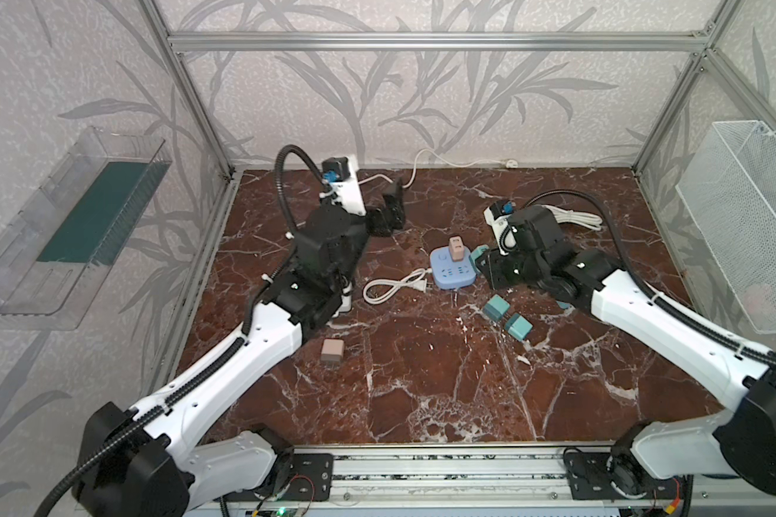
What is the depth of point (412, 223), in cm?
112.9
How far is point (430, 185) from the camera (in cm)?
120.9
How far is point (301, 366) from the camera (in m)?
0.89
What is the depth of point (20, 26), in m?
0.63
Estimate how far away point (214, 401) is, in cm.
44.9
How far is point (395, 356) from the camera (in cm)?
90.1
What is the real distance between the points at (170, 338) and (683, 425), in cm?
99.3
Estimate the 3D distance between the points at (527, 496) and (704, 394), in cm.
41.4
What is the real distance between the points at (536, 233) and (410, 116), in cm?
64.1
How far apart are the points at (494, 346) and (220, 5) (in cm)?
93.3
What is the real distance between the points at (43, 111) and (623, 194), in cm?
126.6
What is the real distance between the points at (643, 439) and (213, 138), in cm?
115.6
